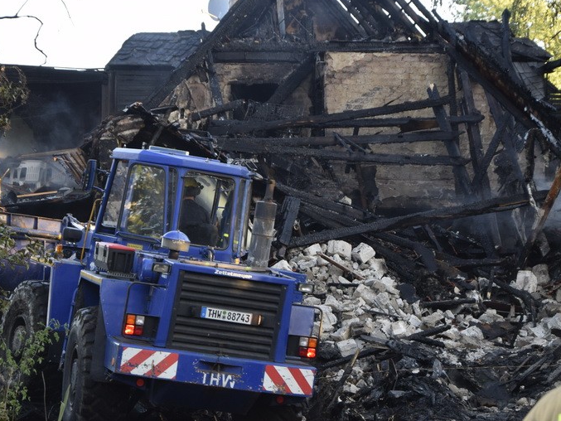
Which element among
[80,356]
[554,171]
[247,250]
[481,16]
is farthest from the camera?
[481,16]

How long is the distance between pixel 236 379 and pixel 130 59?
23.4 meters

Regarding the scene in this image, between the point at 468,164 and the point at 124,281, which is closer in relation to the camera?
the point at 124,281

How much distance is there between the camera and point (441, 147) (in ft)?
69.9

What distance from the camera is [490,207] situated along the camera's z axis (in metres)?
16.3

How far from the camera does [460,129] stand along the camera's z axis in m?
20.0

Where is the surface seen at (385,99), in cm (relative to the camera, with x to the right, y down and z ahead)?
(245, -258, 2123)

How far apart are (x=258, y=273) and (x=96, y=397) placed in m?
1.81

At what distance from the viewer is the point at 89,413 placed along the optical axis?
26.2 feet

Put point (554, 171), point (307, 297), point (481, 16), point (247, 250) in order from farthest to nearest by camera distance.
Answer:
1. point (481, 16)
2. point (554, 171)
3. point (307, 297)
4. point (247, 250)

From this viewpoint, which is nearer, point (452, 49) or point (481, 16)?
point (452, 49)

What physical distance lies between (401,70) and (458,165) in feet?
11.0

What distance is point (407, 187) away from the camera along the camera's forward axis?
20753mm

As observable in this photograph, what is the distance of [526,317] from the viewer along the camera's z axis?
46.1 feet

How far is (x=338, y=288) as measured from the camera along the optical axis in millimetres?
14755

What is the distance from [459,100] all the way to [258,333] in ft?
43.5

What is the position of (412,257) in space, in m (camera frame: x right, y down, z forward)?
(2.34, 0.83, 16.27)

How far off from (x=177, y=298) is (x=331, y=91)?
13.6 m

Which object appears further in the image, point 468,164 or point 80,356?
point 468,164

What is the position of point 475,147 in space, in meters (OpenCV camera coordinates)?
(4.14, -1.33, 19.37)

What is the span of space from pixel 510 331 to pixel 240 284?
21.7 ft

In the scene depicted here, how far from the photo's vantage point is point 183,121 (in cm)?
1830

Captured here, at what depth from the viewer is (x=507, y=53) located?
22.2 meters
